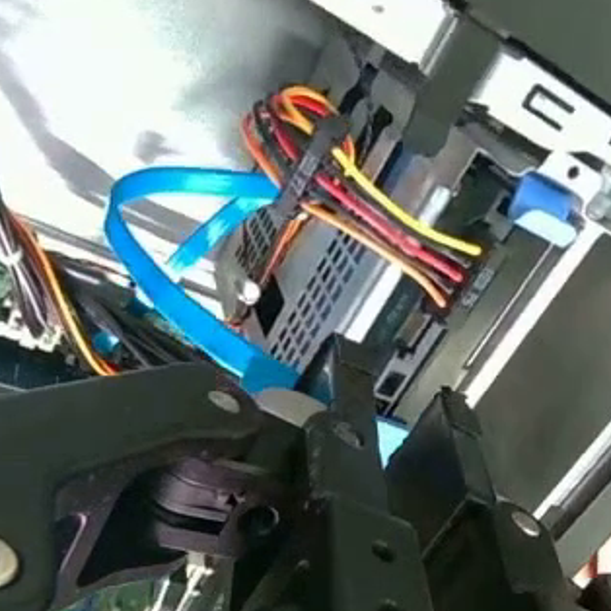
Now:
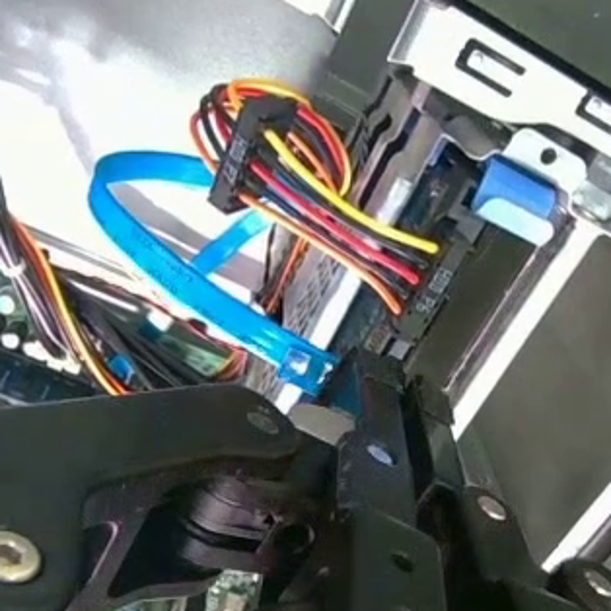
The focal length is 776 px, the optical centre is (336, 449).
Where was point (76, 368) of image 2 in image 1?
[51, 346]
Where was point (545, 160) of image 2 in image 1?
[571, 176]
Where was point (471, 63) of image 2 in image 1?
[534, 103]
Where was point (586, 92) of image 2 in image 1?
out of view
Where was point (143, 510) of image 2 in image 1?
on the gripper
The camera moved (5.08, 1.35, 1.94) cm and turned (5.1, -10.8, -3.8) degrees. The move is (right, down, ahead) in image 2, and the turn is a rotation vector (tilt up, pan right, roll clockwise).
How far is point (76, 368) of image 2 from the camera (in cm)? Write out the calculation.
Match in image 1: (51, 346)
Lens distortion: small
Corrected for the turn = (51, 346) rotated by (-5.1, 10.8, 3.8) degrees = (214, 406)
Parallax in x = 214 - 76 = 138 px
Pixels from centre = 214 - 336 = -122 px
Depth = (focal length × move right - pixels from centre × move ahead) / parallax = (776 × 5.08 - (-122) × 1.94) / 138 = (3942.08 - (-236.68)) / 138 = 4178.76 / 138 = 30.3 cm
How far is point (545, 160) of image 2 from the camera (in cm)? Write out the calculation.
Match in image 1: (571, 176)
Lens distortion: small
Corrected for the turn = (571, 176) rotated by (-5.1, 10.8, 3.8) degrees = (750, 255)
Parallax in x = 750 - 545 = 205 px
Pixels from centre = 750 - 336 = 414 px
Depth = (focal length × move right - pixels from centre × move ahead) / parallax = (776 × 5.08 - 414 × 1.94) / 205 = (3942.08 - 803.16) / 205 = 3138.92 / 205 = 15.3 cm
